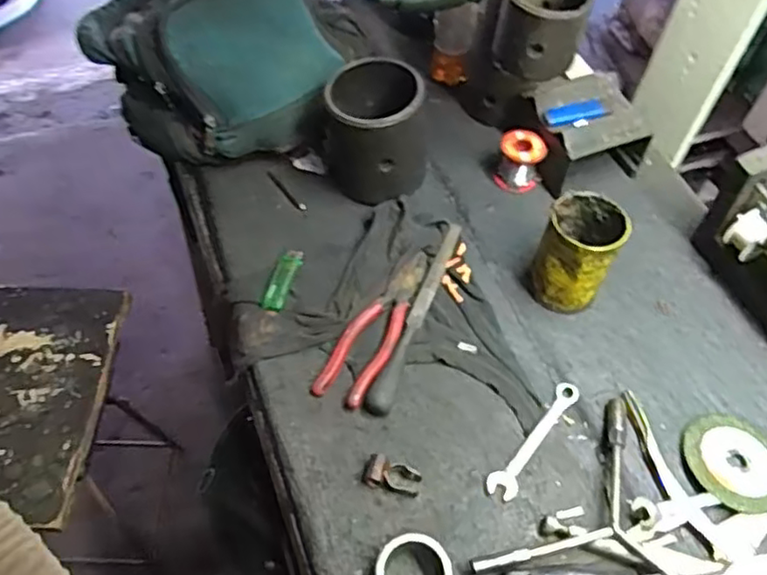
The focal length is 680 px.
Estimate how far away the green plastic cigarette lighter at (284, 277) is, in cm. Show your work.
Edge pixels: (295, 250), (268, 311)
Physical size across the line of sight ≈ 7.3 cm
Apparent size = √((295 − 268)² + (311 − 250)²) = 67 px
Depth = focal length × physical size ÷ apparent size = 680 × 7.3 ÷ 67 = 74.1 cm
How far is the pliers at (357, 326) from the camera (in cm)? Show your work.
Edge pixels: (427, 259), (345, 402)
Physical size across the line of sight ≈ 17.2 cm
Apparent size = √((427 − 345)² + (402 − 259)²) = 165 px
Depth = focal length × physical size ÷ apparent size = 680 × 17.2 ÷ 165 = 70.9 cm
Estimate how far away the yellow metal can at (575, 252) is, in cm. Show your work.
Edge pixels: (604, 196), (541, 305)
Physical size across the line of sight ≈ 13.1 cm
Apparent size = √((604 − 541)² + (305 − 196)²) = 126 px
Depth = focal length × physical size ÷ apparent size = 680 × 13.1 ÷ 126 = 70.7 cm
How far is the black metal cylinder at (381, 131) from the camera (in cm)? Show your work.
Edge pixels: (372, 56), (372, 205)
Physical size across the line of sight ≈ 17.3 cm
Apparent size = 205 − 56 = 149 px
Depth = focal length × physical size ÷ apparent size = 680 × 17.3 ÷ 149 = 79.0 cm
